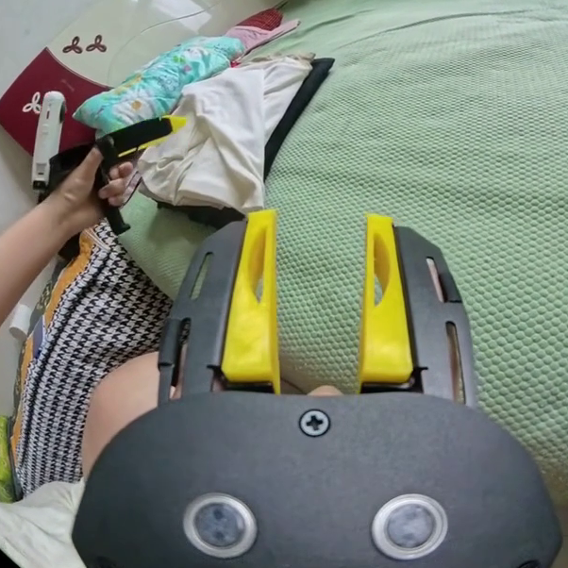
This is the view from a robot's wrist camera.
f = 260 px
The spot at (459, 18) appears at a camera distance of 261 mm.
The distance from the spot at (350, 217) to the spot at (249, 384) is 223 mm.
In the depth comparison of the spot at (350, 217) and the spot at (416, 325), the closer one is the spot at (416, 325).
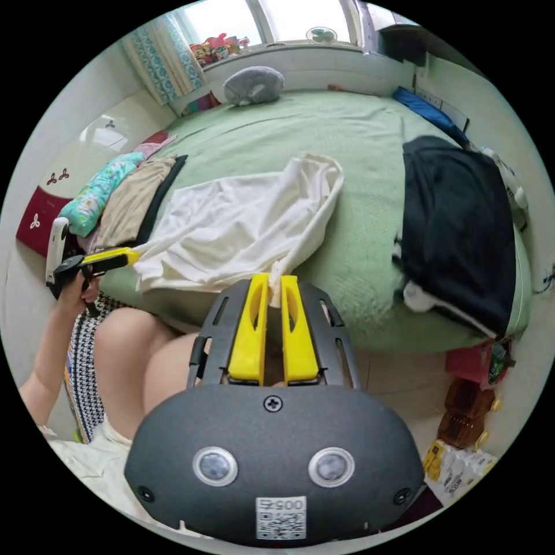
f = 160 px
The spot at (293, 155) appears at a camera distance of 308 mm.
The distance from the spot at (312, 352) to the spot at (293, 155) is 401 mm.
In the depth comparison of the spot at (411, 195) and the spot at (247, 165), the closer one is the spot at (411, 195).
